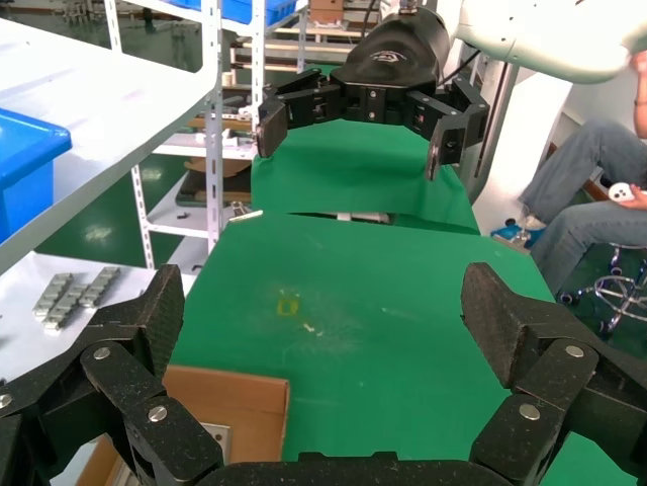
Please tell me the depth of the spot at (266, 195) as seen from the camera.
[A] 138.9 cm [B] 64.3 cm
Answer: [A] 138.9 cm
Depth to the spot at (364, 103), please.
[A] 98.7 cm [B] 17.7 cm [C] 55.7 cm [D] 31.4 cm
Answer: [D] 31.4 cm
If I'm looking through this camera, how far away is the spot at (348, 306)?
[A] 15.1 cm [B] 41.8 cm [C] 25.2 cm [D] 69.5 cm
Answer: [D] 69.5 cm
